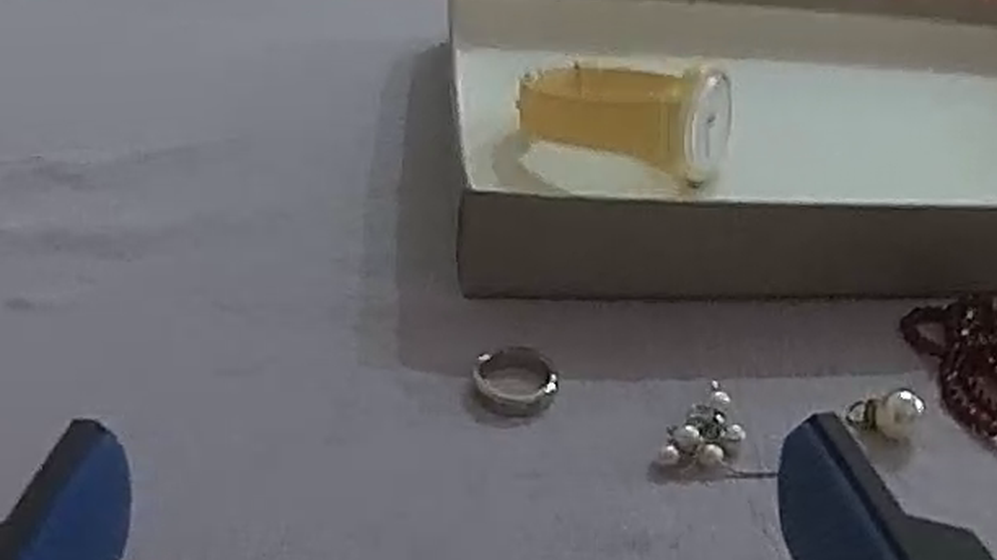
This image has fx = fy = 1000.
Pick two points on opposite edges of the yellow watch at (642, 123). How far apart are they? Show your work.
Real size ≈ 7.4 cm
Edges: (518, 121), (731, 126)
Size in the image = √((731 − 518)² + (126 − 121)²) = 213 px
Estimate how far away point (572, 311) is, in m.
0.28
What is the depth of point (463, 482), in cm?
22.2
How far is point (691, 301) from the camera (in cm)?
28.5
